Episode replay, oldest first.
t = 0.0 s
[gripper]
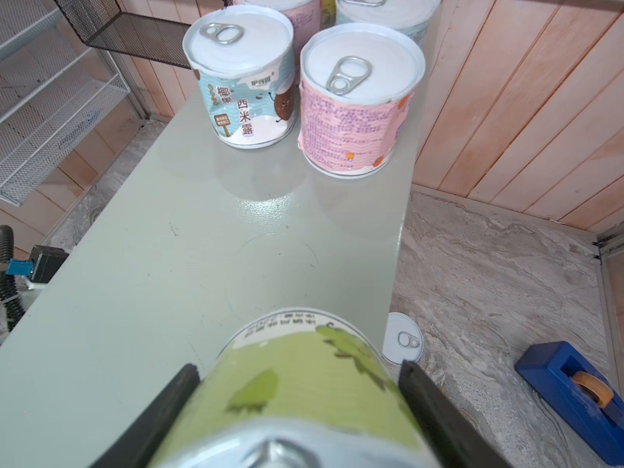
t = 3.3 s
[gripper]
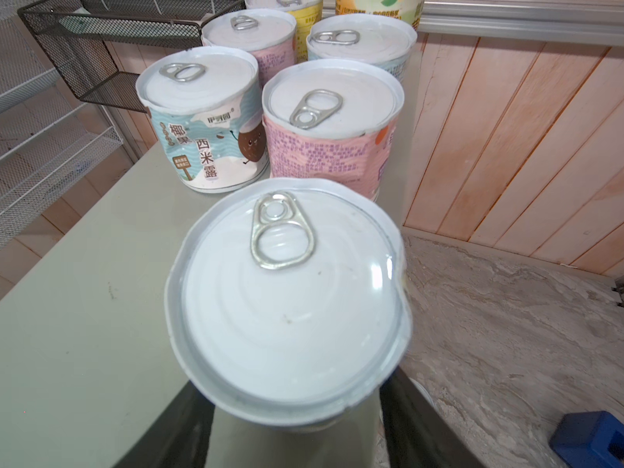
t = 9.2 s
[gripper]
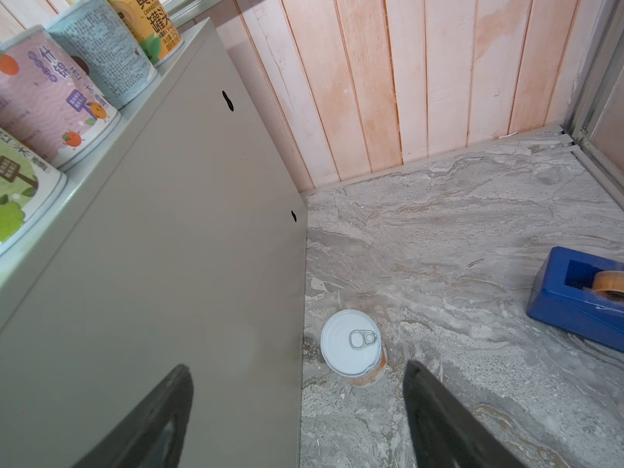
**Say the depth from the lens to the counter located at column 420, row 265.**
42.0 cm

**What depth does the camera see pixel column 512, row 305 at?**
35.2 cm

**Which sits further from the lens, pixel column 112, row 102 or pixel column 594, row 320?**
pixel column 594, row 320

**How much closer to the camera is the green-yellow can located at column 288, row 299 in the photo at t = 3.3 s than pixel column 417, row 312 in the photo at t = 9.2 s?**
30.5 cm

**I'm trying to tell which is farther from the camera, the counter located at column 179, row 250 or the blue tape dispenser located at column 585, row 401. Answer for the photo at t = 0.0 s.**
the blue tape dispenser

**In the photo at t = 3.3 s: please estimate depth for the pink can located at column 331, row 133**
12.2 cm

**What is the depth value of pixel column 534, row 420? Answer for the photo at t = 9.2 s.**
28.9 cm

